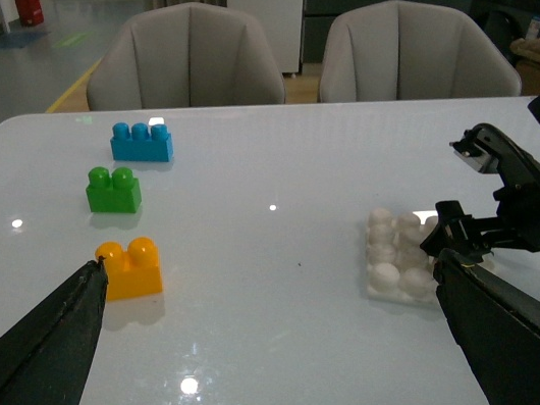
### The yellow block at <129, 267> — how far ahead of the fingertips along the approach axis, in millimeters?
224

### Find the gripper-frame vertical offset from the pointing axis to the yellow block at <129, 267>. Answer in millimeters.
down by 219

